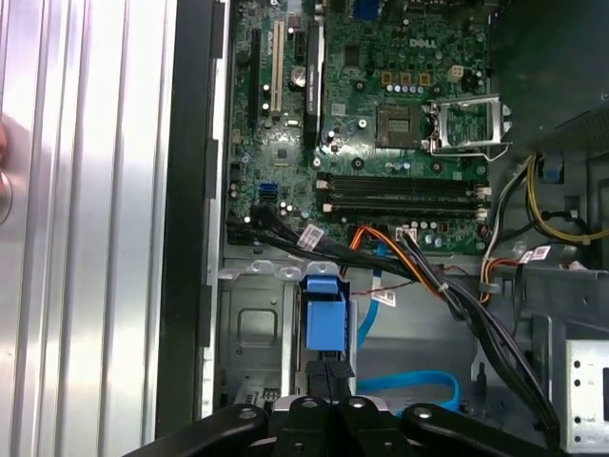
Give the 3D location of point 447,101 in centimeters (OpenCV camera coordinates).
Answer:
(13.6, -12.3, 35.0)

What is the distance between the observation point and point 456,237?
354 millimetres

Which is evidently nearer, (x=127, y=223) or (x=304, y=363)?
(x=304, y=363)

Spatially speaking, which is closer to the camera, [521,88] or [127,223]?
[521,88]

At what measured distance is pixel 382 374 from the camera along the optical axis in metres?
0.363

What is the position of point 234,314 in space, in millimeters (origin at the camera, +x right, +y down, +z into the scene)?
(-64, 77, 357)

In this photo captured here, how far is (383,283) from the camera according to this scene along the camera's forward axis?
1.020 ft

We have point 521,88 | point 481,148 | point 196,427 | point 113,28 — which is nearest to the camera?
point 196,427

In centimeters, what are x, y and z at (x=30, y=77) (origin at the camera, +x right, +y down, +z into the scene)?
(-26.7, -15.3, 36.8)

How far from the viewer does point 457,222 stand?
1.165 feet

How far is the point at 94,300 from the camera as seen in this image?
35.9cm

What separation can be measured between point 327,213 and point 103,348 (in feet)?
0.815

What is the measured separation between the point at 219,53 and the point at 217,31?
11 mm

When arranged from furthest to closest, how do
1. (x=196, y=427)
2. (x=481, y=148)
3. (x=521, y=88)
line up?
1. (x=481, y=148)
2. (x=521, y=88)
3. (x=196, y=427)

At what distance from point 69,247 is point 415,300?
33.8cm

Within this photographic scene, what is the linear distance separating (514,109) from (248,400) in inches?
13.53

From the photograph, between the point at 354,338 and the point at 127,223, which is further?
the point at 127,223

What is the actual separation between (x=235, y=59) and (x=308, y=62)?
97mm

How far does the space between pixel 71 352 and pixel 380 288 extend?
29.4 cm

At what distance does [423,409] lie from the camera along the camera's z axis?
0.362 ft

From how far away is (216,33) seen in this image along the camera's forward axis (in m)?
0.199

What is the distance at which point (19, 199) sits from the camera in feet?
1.184

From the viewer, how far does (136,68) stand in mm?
373
